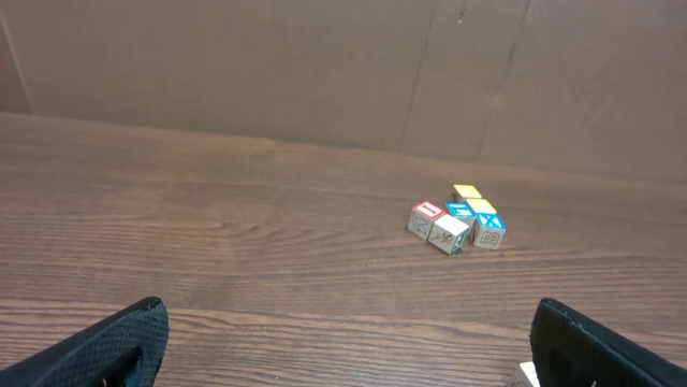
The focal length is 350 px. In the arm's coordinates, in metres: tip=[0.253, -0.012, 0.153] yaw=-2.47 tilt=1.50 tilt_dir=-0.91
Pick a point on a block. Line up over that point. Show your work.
Block: pixel (427, 213)
Where the gripper would land: below the image
Error right in the image ≈ 0.116 m
Error up in the image ≈ 0.274 m
Image right, in the arm's axes = (cos(yaw), sin(yaw)) = (cos(-2.47), sin(-2.47)) = (-0.783, -0.622)
Image up, in the arm's axes = (-sin(yaw), cos(yaw)) = (0.622, -0.783)
Move = error right * image right + error up * image up = 0.116 * (-0.783, -0.622) + 0.274 * (0.622, -0.783) = (0.080, -0.287) m
Target = tip + move = (0.253, -0.012) + (0.080, -0.287) = (0.333, -0.299) m
Distance to move = sqrt(0.080^2 + (-0.287)^2) = 0.298 m
Lined up already (within 0.02 m)? 0.298 >= 0.02, so no
